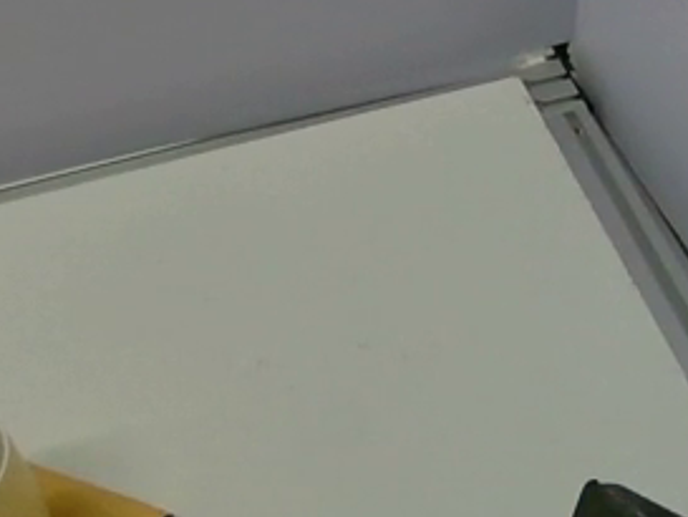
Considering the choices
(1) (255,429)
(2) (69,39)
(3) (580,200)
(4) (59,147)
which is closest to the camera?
(1) (255,429)

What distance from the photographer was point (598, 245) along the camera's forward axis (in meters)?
0.670

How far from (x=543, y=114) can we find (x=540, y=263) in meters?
0.170

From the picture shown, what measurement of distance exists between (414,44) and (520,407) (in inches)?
13.97

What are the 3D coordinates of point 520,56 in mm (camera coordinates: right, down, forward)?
(144, -165, 854)

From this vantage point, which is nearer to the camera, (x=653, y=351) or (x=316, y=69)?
(x=653, y=351)

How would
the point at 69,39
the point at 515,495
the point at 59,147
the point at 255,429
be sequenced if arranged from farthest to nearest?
the point at 59,147, the point at 69,39, the point at 255,429, the point at 515,495

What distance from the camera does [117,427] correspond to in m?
0.614

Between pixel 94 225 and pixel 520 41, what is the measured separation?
1.235ft

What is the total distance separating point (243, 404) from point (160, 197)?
225 mm

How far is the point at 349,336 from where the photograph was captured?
644 mm

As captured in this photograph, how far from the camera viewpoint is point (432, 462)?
56.5cm

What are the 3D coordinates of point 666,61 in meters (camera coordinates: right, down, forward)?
(0.209, -0.126, 0.678)

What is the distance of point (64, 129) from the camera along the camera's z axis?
810mm

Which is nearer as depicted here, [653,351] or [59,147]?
[653,351]

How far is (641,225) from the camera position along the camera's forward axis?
692 millimetres

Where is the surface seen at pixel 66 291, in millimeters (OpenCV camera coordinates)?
(-201, 24, 711)

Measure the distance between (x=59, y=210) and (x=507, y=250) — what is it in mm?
352

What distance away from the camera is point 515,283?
657 millimetres

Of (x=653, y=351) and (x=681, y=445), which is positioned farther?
(x=653, y=351)

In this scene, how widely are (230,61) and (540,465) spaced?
0.417m

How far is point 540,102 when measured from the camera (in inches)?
31.68

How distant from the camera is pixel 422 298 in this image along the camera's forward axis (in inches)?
25.93
